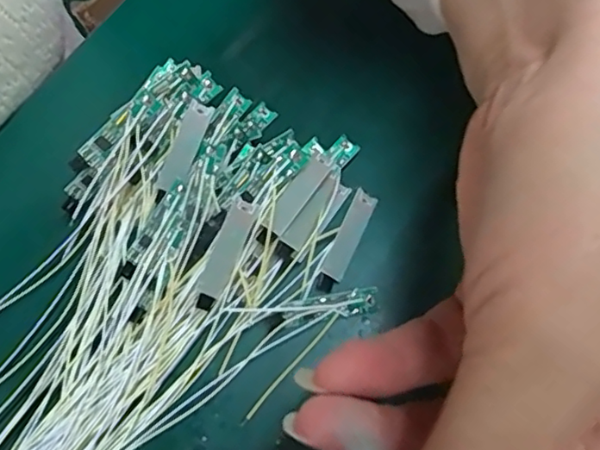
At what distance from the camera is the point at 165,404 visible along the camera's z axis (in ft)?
0.61

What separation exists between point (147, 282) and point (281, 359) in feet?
0.16

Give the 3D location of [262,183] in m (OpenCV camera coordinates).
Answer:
(-0.012, -0.014, 0.192)

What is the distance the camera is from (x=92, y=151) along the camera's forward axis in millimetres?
200

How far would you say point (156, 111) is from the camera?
199 mm

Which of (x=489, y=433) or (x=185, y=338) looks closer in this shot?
(x=489, y=433)

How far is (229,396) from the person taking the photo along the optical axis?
191mm

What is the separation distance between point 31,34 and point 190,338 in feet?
0.42

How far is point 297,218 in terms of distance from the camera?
0.20 metres

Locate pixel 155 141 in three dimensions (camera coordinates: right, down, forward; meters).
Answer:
(-0.048, -0.028, 0.200)

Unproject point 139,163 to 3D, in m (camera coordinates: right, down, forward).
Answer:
(-0.054, -0.021, 0.199)

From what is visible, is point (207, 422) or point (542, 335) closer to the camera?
point (542, 335)

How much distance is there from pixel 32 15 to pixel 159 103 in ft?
0.21

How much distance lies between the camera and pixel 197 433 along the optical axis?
0.613ft

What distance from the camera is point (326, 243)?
206 millimetres

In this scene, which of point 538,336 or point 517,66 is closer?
point 538,336

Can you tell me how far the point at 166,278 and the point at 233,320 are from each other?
0.99 inches

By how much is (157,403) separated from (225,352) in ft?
0.09

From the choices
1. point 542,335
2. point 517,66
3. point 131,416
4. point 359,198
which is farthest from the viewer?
point 359,198

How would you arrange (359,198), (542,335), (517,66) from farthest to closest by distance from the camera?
(359,198) → (517,66) → (542,335)

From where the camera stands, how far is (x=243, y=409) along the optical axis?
19.0cm

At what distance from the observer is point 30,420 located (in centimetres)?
18.3

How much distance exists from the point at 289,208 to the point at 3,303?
3.96 inches
